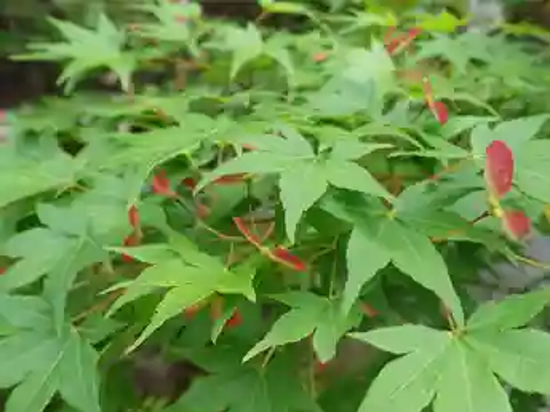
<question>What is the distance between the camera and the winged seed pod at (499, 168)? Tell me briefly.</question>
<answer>318 mm, roughly.</answer>
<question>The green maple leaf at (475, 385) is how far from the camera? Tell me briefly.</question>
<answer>Around 280 mm.</answer>
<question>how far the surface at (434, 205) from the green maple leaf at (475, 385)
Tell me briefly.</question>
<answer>67 mm</answer>
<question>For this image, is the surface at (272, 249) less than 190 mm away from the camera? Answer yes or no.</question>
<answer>No.</answer>
